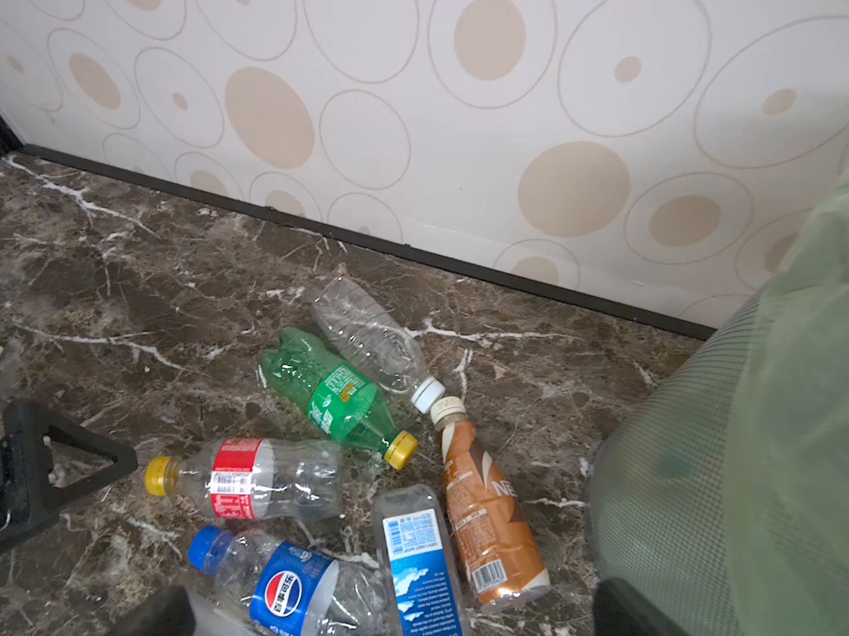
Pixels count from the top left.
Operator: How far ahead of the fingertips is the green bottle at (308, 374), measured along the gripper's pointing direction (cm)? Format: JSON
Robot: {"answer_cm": 26.5}
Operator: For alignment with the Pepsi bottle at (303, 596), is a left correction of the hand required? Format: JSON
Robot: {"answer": true}
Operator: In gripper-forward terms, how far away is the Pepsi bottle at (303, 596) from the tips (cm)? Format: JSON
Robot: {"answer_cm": 13.0}
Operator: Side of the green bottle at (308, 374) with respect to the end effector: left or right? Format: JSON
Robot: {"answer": "left"}
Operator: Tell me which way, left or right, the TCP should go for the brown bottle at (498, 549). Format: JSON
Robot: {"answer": "right"}
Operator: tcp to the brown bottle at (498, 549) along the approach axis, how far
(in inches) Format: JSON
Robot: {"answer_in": 6.0}
